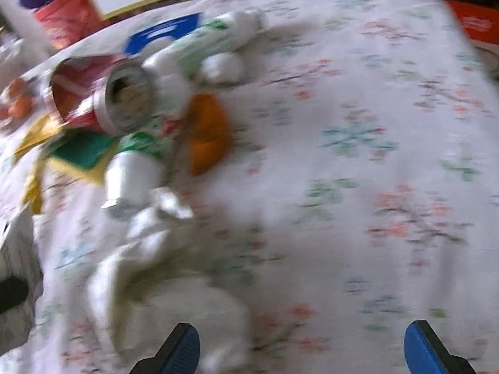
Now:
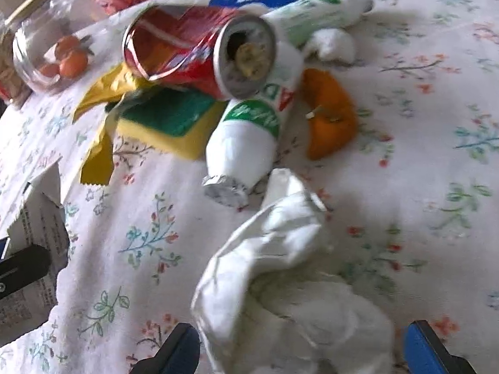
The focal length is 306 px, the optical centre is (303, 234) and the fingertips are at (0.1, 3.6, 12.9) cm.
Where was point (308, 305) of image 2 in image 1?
[163, 296]
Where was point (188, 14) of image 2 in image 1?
[89, 64]
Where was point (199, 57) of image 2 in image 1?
[92, 104]
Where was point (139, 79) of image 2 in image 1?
[59, 123]
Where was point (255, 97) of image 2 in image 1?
[141, 130]
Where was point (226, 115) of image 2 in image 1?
[119, 148]
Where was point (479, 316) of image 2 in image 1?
[337, 302]
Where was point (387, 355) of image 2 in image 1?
[239, 338]
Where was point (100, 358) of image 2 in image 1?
[45, 357]
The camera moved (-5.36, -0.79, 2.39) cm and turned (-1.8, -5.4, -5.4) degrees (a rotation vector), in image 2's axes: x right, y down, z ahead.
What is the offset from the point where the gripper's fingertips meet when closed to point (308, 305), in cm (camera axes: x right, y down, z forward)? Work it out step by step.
Same point in image 1: (163, 296)
Lens distortion: too large to triangulate
Depth ≈ 10.4 cm
Right of the camera = (x - centre x) · depth / focal length = (308 - 303) · 10.4 / 306 = 0.2 cm
Down from the camera = (y - centre y) · depth / focal length = (305 - 234) · 10.4 / 306 = 2.4 cm
From the fingertips = (right, down, depth) - fingertips = (0.2, 2.4, 10.4) - (0.1, 3.6, 12.9) = (0.1, -1.2, -2.5) cm
Between the fingers? no
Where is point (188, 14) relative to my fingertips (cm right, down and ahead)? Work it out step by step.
Same point in image 1: (89, 64)
Lens distortion: too large to triangulate
Depth ≈ 13.2 cm
Right of the camera ≈ -6.6 cm
Down from the camera ≈ -12.6 cm
From the fingertips = (right, down, depth) - fingertips = (-6.6, -12.6, 13.2) - (0.1, 3.6, 12.9) = (-6.7, -16.2, 0.3) cm
Between the fingers? no
